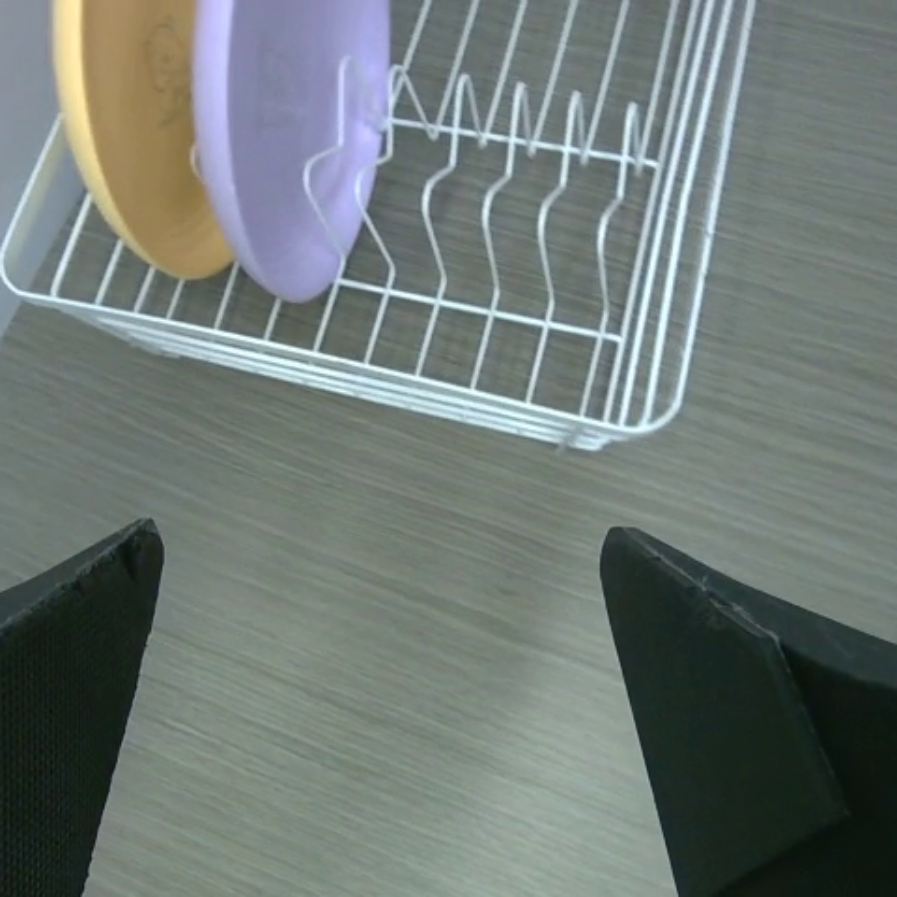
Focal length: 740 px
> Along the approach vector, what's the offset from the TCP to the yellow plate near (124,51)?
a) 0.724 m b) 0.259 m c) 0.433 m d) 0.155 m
b) 0.259 m
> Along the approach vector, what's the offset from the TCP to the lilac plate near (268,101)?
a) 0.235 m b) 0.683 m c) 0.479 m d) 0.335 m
a) 0.235 m
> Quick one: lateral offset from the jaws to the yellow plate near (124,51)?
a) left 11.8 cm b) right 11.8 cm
a) left 11.8 cm
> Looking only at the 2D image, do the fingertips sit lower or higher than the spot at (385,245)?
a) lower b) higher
a) lower
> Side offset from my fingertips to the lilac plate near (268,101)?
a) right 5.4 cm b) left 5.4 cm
b) left 5.4 cm
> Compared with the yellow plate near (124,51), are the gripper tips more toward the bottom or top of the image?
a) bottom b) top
a) bottom
